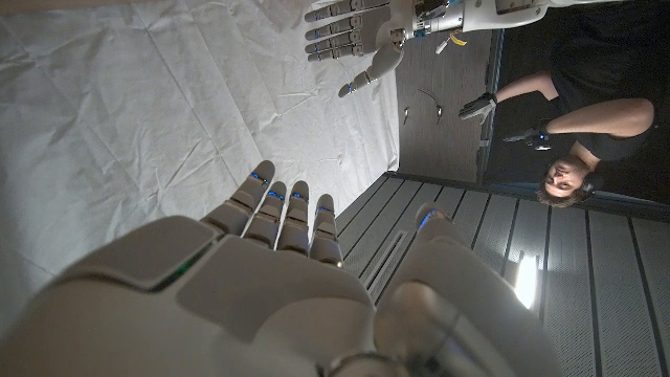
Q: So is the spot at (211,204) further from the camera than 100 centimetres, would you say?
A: no
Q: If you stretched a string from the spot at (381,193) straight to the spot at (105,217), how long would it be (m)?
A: roughly 2.148 metres
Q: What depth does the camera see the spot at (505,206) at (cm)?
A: roughly 194.2 centimetres
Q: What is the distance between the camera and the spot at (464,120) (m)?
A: roughly 1.869 metres
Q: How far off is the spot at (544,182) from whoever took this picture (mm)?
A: roughly 1370 millimetres
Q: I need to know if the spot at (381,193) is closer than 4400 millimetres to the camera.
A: yes
